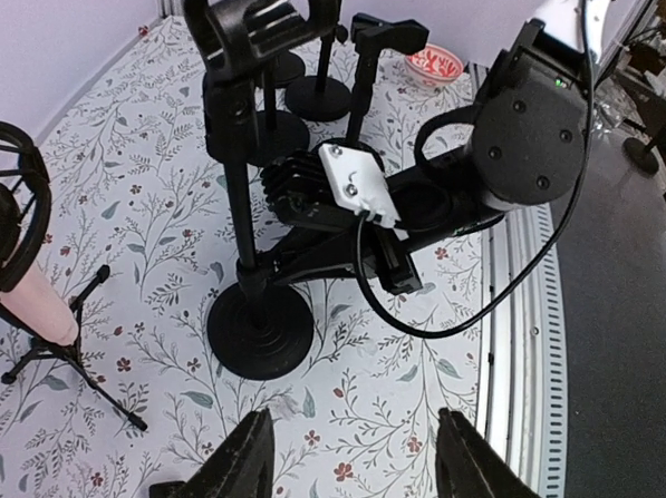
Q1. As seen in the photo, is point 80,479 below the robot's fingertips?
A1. Yes.

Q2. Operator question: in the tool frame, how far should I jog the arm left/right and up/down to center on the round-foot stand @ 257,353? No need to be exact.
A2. Aligning the claw with the round-foot stand @ 257,353 in the gripper's frame takes 4 inches left and 7 inches down.

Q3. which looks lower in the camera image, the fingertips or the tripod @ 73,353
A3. The fingertips are lower in the camera image.

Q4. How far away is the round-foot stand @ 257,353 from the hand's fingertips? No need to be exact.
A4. Approximately 11 inches.

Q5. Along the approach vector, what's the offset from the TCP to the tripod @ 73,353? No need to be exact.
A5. Something like 6 inches.

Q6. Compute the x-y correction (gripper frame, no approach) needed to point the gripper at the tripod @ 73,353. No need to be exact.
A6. In the gripper's frame, pointing the fingers straight at the tripod @ 73,353 calls for a shift of 11 inches left and 6 inches down.

